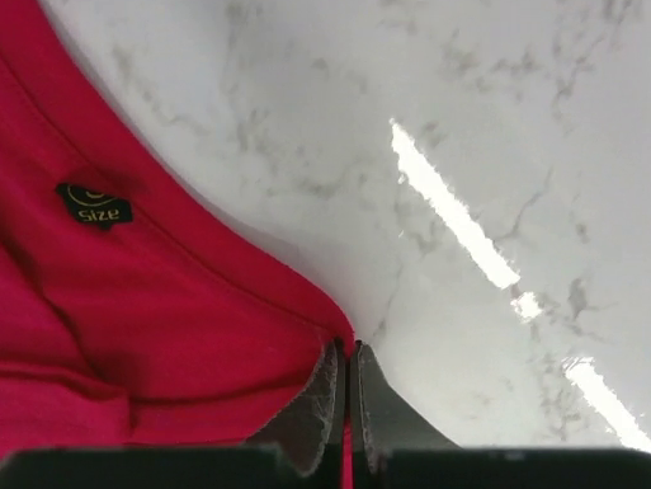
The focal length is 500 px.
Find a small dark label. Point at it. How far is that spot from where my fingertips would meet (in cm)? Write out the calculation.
Where the fingertips would meet: pixel (349, 356), depth ≈ 14.9 cm
Small dark label: pixel (102, 210), depth ≈ 13.5 cm
Forward = object depth − fingertip depth = 13.5 − 14.9 = -1.4 cm
Right of the fingertips ≈ -6.7 cm
Down from the fingertips ≈ -4.2 cm
Distance = √(forward² + right² + down²) = √((-1.4)² + (-6.7)² + (-4.2)²) = 8.0 cm
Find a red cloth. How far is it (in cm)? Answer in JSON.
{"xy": [147, 330], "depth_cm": 15.1}
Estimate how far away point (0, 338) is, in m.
0.147
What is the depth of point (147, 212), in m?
0.138
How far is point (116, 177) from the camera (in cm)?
13.4
